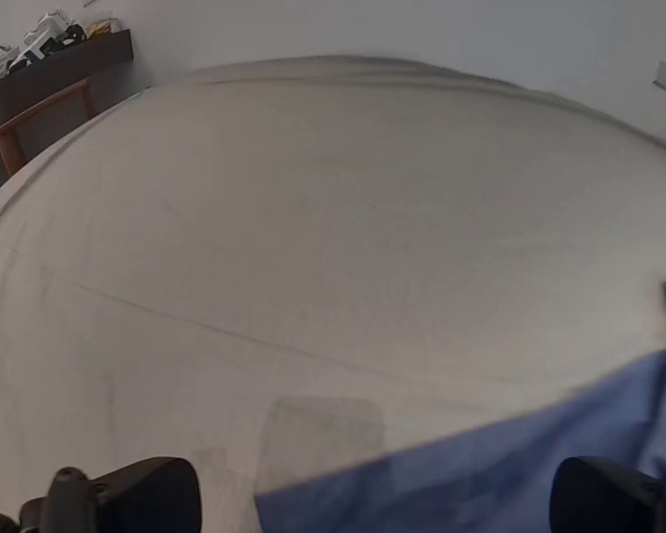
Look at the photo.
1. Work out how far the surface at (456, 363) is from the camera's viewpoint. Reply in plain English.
The surface at (456, 363) lies at roughly 14.8 cm from the camera.
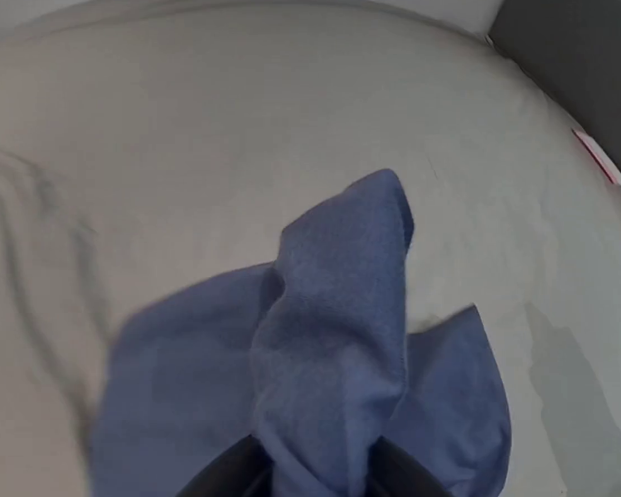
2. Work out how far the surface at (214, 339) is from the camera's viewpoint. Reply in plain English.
The surface at (214, 339) lies at roughly 19.8 cm from the camera.
